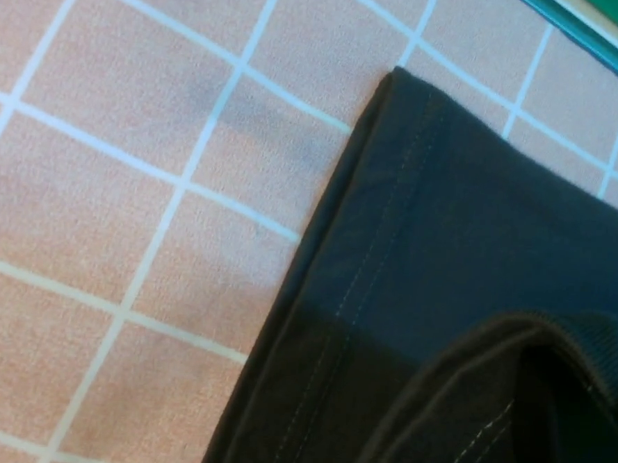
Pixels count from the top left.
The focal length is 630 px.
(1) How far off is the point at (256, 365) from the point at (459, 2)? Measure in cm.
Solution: Just about 14.4 cm.
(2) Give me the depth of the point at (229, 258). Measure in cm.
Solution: 18.5 cm or so.
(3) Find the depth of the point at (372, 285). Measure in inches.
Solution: Its depth is about 7.8 in.
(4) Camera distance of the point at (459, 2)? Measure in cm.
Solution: Roughly 22.2 cm from the viewpoint.
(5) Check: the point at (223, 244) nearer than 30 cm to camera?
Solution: Yep.
